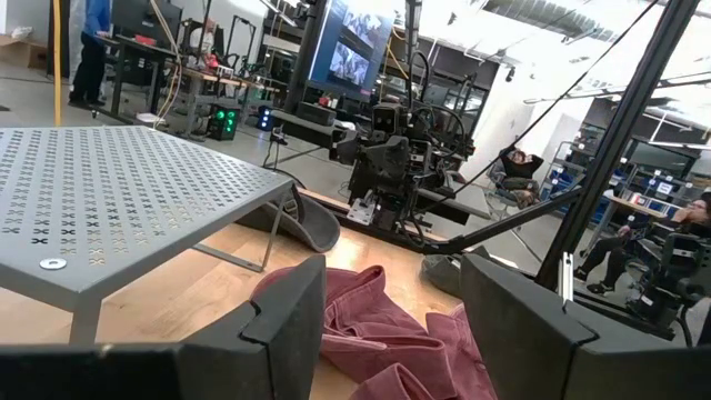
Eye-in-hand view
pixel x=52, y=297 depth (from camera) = 6.3 inches
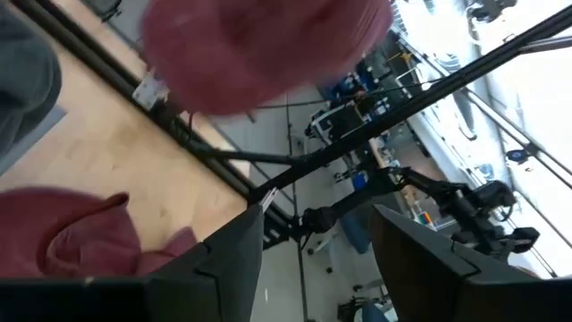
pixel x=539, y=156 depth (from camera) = 116.0 inches
